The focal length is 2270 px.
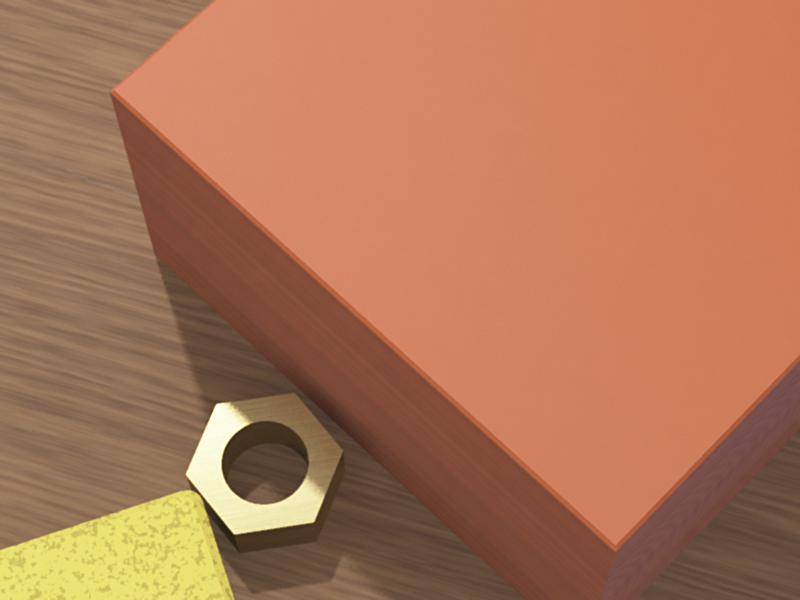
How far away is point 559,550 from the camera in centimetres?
47.7

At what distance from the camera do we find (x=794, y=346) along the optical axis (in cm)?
46.0

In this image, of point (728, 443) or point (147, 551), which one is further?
point (147, 551)

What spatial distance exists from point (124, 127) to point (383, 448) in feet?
0.32

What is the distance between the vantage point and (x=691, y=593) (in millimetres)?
534

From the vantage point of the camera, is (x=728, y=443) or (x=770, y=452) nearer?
(x=728, y=443)

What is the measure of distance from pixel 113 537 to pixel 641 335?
130mm

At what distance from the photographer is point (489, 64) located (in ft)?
1.59

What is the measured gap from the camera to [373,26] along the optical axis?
48.8cm

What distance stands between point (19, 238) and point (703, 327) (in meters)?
0.19

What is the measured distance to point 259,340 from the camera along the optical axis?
0.55 metres

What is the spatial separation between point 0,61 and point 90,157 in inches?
1.46

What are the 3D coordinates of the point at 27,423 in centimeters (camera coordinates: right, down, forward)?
(-9.1, 3.0, 55.1)

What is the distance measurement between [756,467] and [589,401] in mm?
93

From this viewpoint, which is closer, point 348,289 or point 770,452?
point 348,289

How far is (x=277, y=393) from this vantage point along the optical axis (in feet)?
1.82

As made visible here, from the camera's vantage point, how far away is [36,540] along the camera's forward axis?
0.51 m

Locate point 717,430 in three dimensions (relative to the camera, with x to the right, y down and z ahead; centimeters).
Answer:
(6.4, 2.6, 45.4)

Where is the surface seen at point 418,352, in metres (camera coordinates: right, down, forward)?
(0.004, 0.011, 0.460)

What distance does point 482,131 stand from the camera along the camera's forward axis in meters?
0.48
